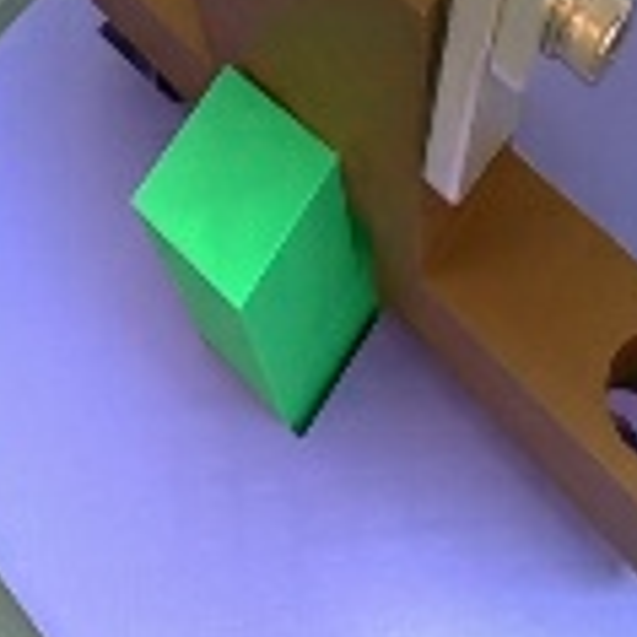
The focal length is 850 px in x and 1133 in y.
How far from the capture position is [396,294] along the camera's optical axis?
7.62 inches

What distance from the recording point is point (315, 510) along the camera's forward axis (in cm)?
20.1

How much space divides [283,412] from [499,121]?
0.09 meters

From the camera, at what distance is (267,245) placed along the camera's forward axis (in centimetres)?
16.0

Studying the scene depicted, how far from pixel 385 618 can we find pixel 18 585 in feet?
0.27

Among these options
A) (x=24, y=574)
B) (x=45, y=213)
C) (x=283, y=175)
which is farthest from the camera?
(x=45, y=213)

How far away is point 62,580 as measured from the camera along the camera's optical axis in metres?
0.20

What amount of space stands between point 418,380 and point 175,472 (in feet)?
0.20

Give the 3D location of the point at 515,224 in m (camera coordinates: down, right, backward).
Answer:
(-0.015, 0.041, -0.177)

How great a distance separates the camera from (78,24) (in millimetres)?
247

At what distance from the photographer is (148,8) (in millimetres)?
199

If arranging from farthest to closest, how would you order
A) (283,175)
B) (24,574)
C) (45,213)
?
1. (45,213)
2. (24,574)
3. (283,175)

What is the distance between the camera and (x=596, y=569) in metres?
0.20

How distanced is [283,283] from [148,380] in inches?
2.31

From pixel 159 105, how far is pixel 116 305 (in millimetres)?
48

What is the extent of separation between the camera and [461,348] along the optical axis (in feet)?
0.60

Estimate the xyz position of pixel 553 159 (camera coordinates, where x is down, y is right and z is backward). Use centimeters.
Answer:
(-3.3, 6.3, -22.8)

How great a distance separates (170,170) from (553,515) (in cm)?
10.5

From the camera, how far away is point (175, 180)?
0.16 metres

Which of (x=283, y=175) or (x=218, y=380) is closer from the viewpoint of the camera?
(x=283, y=175)

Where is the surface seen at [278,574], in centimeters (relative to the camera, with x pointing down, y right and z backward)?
(4.3, -0.9, -19.6)

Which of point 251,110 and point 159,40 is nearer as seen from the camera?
point 251,110
